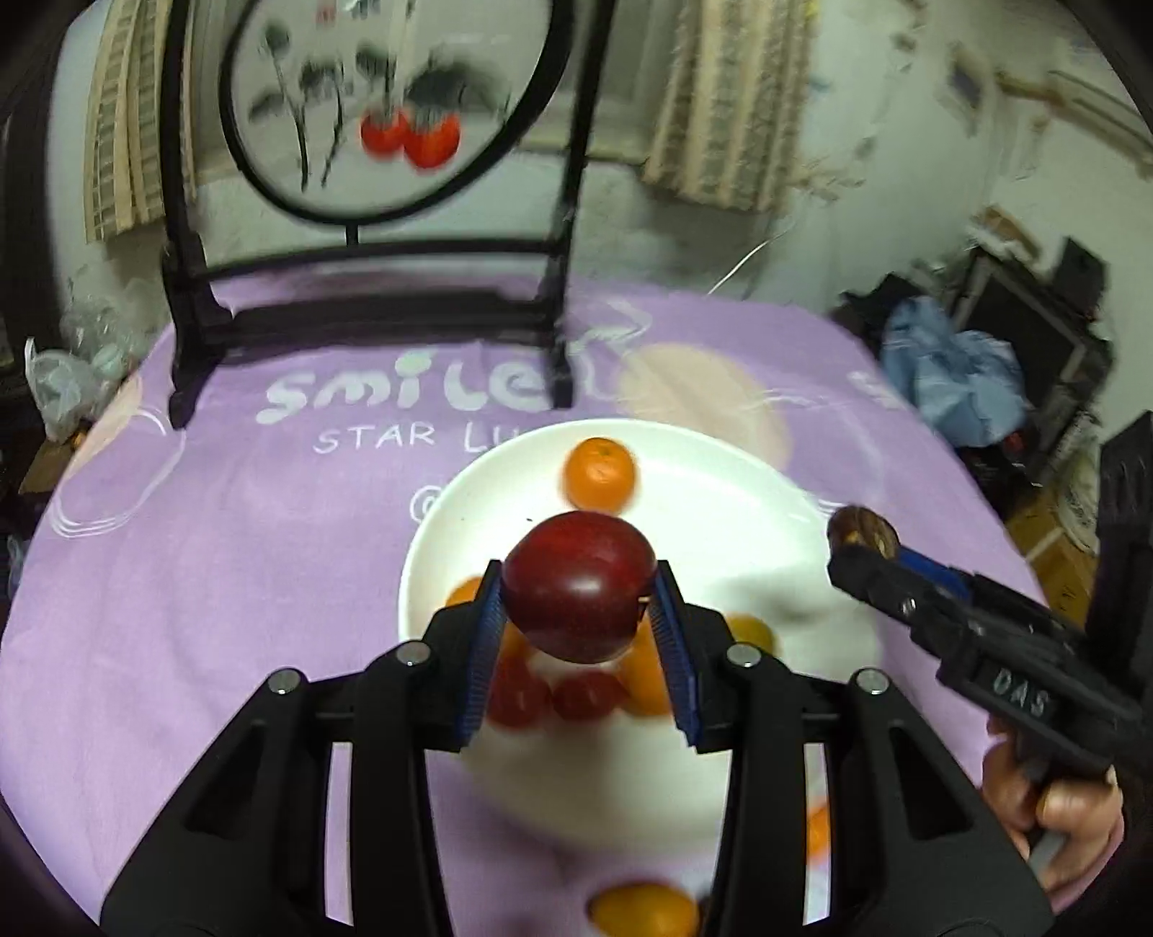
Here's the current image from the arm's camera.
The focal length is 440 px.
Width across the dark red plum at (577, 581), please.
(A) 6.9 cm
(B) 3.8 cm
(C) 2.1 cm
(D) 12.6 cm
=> B
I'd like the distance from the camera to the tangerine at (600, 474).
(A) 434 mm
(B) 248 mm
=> B
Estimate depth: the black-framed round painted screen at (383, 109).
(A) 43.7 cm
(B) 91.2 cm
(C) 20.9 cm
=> C
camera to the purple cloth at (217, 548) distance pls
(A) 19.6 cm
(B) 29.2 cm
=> A
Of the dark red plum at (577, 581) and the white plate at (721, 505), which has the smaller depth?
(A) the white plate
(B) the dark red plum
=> B
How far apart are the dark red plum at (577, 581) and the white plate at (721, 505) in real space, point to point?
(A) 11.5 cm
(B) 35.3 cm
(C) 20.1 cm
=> C
